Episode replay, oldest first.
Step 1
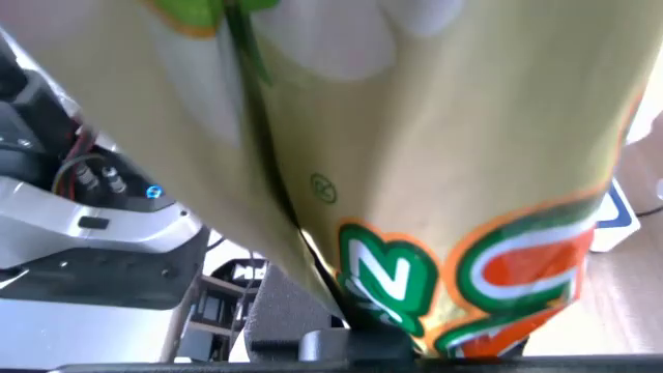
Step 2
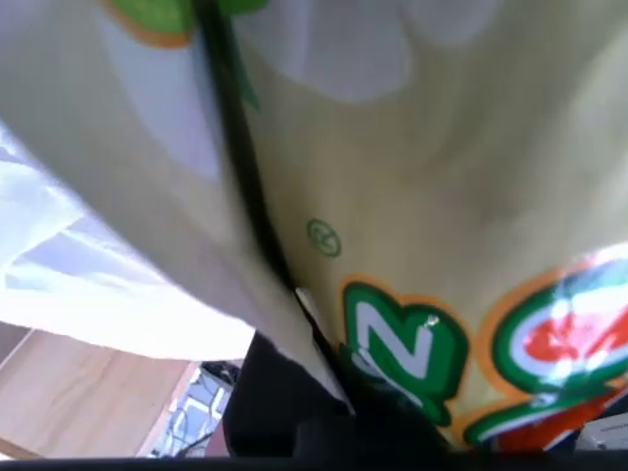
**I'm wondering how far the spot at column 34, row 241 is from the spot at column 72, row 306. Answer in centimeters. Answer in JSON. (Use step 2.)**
{"value_cm": 6.8}

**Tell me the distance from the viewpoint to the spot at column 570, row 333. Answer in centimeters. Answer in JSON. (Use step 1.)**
{"value_cm": 37.4}

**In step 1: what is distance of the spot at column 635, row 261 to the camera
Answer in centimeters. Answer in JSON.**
{"value_cm": 41.9}

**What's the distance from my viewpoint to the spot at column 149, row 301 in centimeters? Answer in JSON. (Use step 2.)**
{"value_cm": 38.1}

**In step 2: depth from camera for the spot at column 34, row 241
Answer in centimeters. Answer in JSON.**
{"value_cm": 36.0}

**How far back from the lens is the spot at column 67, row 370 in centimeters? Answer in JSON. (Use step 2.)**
{"value_cm": 69.8}

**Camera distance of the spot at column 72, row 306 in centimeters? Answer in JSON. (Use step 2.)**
{"value_cm": 34.1}

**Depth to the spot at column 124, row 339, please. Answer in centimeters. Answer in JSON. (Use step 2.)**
{"value_cm": 37.4}

